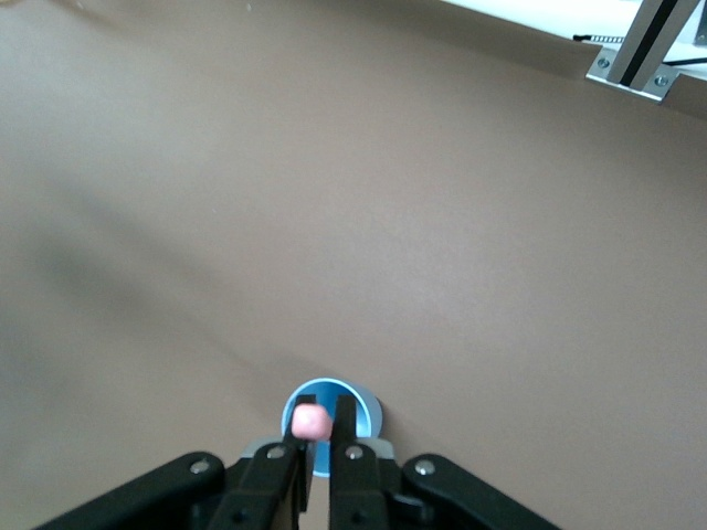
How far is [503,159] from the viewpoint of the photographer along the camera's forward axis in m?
0.470

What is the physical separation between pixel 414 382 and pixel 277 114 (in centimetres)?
37.9

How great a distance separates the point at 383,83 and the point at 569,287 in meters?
0.324

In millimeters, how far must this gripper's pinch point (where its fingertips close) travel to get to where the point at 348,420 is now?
27

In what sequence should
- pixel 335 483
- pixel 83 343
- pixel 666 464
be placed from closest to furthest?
pixel 335 483
pixel 666 464
pixel 83 343

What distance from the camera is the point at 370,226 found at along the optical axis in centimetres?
49.2

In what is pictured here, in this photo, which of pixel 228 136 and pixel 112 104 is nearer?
pixel 228 136

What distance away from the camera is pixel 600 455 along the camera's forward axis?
1.265 feet

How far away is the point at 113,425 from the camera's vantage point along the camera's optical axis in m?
0.520

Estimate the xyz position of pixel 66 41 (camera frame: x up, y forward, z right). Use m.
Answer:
(0.374, 0.703, -0.480)

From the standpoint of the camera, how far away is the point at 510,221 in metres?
0.453

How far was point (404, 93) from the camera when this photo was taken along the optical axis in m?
0.519

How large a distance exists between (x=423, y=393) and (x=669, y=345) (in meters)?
0.233

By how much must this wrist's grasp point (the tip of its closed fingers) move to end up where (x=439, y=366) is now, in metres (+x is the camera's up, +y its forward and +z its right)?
(-0.042, 0.275, 0.096)

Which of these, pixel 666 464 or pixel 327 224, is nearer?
pixel 666 464

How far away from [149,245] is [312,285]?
23.9 centimetres

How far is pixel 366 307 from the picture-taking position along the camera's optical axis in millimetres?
472

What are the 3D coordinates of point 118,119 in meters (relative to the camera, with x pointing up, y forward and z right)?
(0.219, 0.632, -0.354)

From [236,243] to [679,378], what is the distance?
19.06 inches

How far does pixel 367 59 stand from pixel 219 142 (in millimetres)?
224

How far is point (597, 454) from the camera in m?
0.387

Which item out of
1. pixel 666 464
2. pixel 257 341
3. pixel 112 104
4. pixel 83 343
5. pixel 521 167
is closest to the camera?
pixel 666 464

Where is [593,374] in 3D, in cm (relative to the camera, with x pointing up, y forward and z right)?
(-10.2, 40.2, 22.5)

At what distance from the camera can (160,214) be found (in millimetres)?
572

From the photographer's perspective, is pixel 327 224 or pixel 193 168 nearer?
pixel 327 224

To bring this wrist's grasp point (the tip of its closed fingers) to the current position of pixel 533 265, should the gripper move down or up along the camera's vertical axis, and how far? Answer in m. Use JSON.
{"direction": "up", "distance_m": 0.061}

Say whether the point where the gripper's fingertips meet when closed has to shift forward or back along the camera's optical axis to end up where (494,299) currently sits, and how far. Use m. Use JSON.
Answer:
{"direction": "forward", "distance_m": 0.276}
